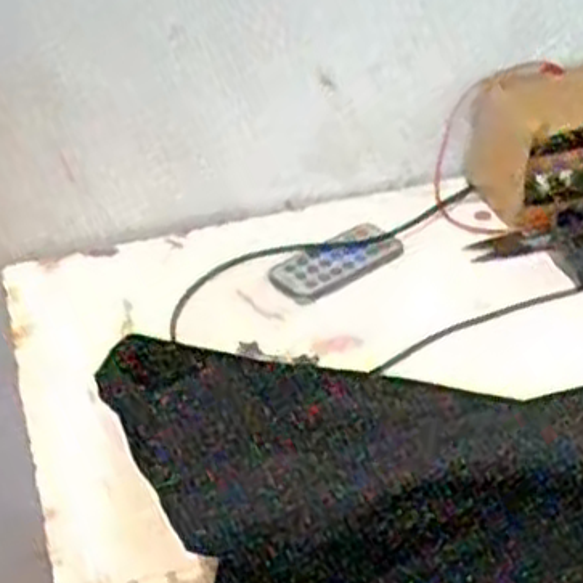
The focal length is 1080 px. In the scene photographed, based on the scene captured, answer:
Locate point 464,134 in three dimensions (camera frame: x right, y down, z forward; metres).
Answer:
(0.113, -0.102, 0.699)

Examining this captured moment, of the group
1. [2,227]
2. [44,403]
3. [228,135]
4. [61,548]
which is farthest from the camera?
[2,227]

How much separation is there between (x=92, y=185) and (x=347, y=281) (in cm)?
18.6

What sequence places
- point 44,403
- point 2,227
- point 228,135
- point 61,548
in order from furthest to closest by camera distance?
point 2,227
point 228,135
point 44,403
point 61,548

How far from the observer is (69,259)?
26.35 inches

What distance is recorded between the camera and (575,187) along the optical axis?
66.4 centimetres

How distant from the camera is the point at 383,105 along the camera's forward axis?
67.8 centimetres

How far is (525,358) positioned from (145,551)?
23.4cm

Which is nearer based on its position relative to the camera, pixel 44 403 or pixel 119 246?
pixel 44 403

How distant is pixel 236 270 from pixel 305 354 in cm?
7.2

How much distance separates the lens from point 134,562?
49.8 centimetres

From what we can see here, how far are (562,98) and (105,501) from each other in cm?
38.7

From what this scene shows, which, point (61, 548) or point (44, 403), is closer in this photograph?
point (61, 548)

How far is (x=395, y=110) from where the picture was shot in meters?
0.68

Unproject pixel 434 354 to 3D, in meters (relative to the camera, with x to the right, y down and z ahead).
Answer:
(0.080, 0.035, 0.599)

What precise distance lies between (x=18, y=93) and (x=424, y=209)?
25.8 cm

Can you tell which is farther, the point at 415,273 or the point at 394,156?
the point at 394,156

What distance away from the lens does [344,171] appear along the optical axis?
71.6 cm

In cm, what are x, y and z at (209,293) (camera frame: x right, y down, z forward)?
(-4.8, 0.1, 63.3)

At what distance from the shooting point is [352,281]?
0.64 metres

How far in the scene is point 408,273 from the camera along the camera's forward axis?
640 millimetres

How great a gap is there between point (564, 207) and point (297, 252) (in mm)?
168

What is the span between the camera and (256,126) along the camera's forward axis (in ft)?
2.19
